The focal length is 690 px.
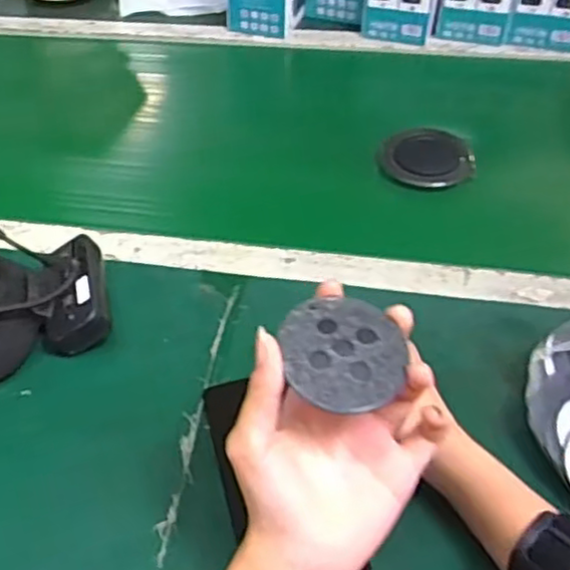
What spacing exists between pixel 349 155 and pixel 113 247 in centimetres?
54.3

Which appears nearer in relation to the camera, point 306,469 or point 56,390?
point 306,469

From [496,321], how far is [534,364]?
0.196ft

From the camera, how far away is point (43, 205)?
4.168ft

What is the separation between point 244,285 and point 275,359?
10.43 inches

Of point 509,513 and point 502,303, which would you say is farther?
point 502,303

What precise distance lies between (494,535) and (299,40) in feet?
2.262

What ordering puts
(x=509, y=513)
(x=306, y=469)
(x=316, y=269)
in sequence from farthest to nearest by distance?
(x=316, y=269) > (x=509, y=513) > (x=306, y=469)

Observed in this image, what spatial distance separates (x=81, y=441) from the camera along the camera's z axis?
18.84 inches

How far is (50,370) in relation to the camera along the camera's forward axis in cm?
51.9

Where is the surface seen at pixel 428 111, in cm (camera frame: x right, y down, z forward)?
(19.3, -23.6, 94.9)

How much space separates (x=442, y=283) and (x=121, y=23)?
0.643 metres

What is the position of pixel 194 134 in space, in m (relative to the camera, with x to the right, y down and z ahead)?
(-0.155, -0.257, 1.152)

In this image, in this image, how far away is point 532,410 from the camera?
0.479m

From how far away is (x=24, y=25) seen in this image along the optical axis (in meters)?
0.945

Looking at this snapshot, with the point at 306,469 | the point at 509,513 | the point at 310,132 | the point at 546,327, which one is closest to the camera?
the point at 306,469

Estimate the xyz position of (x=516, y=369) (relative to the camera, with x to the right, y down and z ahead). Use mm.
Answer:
(161, 59, 507)

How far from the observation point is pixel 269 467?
33.3 cm

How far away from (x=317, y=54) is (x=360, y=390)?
688mm

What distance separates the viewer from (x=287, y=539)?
332mm

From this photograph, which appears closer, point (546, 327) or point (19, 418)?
point (19, 418)

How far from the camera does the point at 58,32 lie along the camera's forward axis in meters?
0.922

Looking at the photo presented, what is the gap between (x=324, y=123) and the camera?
3.396 ft
